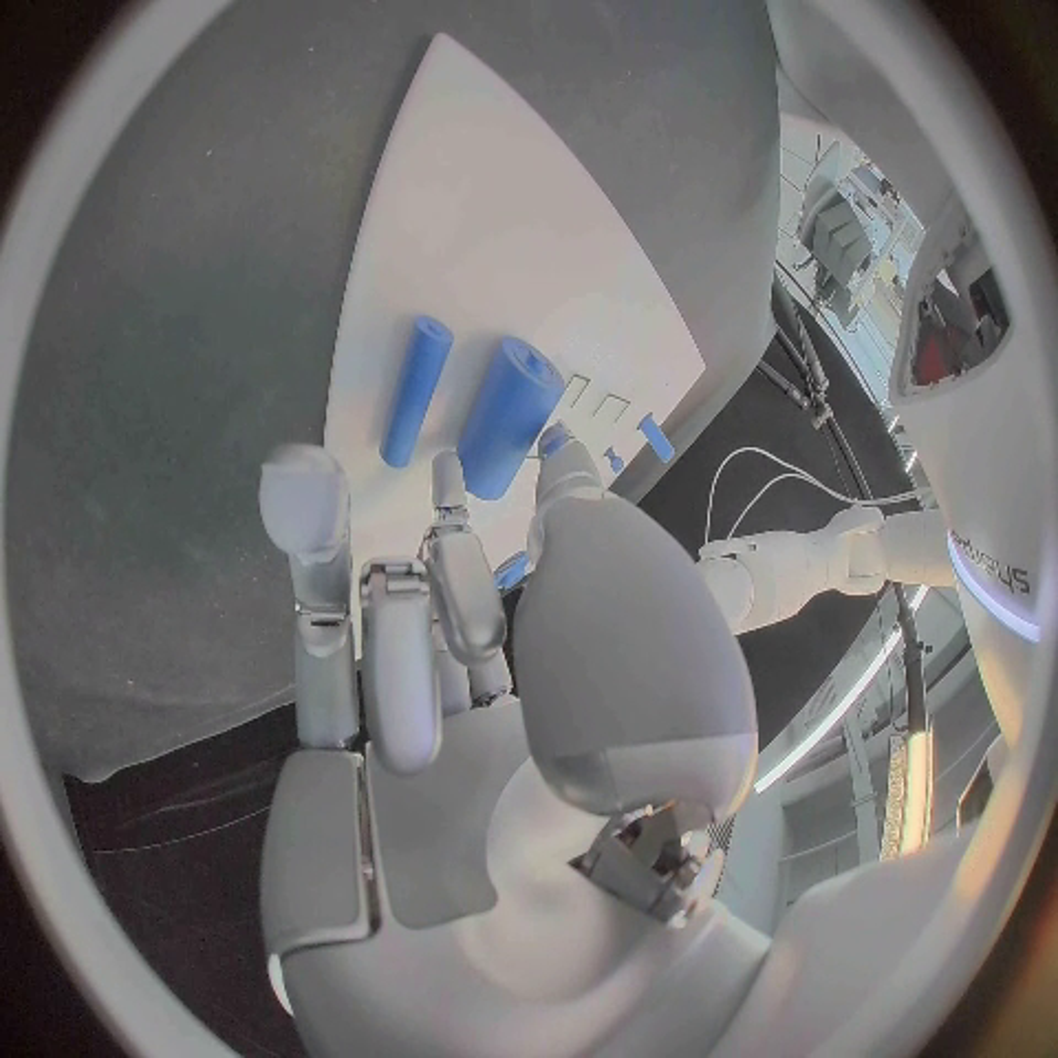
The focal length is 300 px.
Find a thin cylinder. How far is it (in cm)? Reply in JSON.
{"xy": [415, 391], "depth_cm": 9.4}
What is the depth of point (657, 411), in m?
0.300
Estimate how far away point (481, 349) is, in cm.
11.7
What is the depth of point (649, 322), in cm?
17.0
